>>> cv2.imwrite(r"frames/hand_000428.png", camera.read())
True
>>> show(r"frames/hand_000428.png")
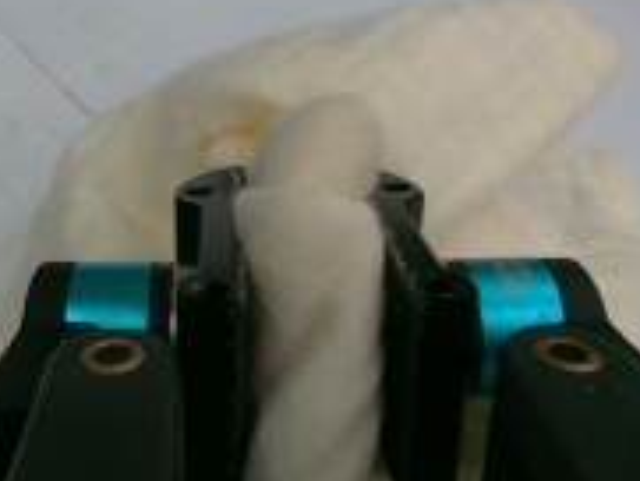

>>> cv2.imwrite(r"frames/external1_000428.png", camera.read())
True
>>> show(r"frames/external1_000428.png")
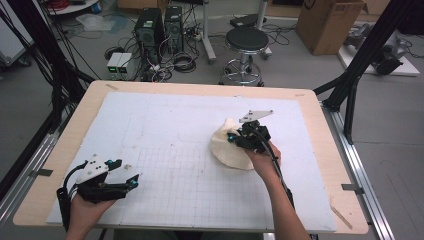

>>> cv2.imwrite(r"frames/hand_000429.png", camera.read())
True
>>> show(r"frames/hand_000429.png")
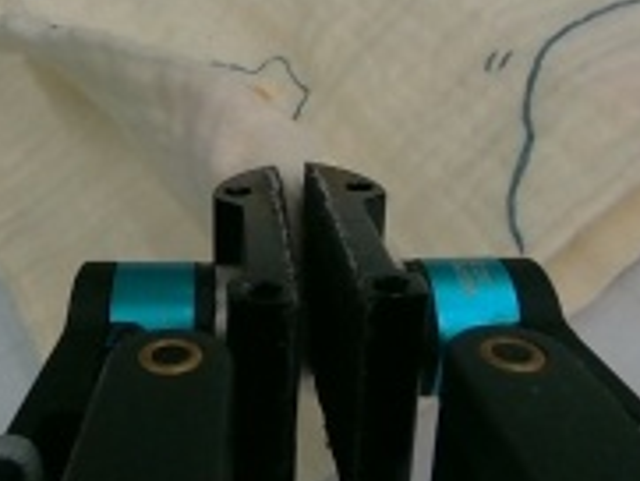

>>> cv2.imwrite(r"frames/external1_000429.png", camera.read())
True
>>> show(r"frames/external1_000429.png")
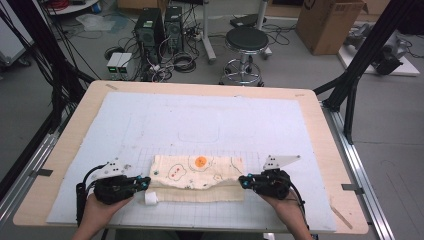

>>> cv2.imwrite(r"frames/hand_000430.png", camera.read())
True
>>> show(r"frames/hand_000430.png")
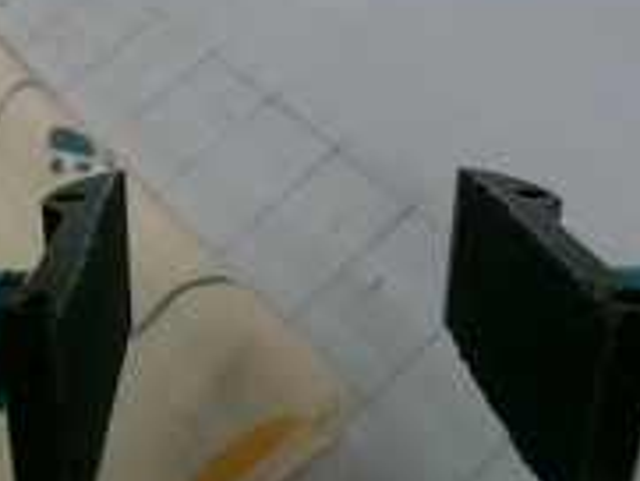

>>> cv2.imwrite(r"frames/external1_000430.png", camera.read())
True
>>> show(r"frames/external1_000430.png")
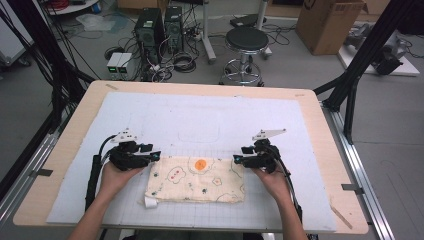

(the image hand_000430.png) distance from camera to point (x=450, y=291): 4.0 in
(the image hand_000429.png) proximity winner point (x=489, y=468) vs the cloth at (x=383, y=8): point (x=489, y=468)
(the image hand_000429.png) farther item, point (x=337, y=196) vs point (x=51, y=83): point (x=51, y=83)
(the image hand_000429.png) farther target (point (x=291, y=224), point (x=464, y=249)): point (x=464, y=249)
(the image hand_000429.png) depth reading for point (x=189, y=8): 8.0 in
